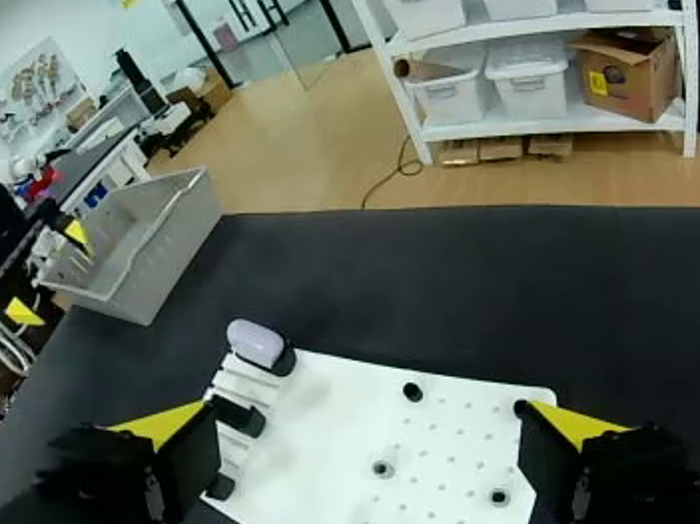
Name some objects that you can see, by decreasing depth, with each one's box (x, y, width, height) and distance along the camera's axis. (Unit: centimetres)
- cardboard box: [166, 68, 65, 46], 378.0 cm
- cardboard box: [66, 98, 32, 33], 337.1 cm
- cardboard box: [437, 139, 42, 26], 174.8 cm
- cardboard box: [479, 135, 46, 26], 164.4 cm
- white storage bin: [405, 50, 86, 76], 155.7 cm
- cardboard box: [528, 133, 44, 24], 154.3 cm
- white metal shelf: [423, 98, 263, 45], 140.7 cm
- white storage bin: [485, 42, 83, 80], 136.1 cm
- cardboard box: [570, 28, 110, 96], 118.5 cm
- gray plastic bin: [40, 167, 181, 158], 68.7 cm

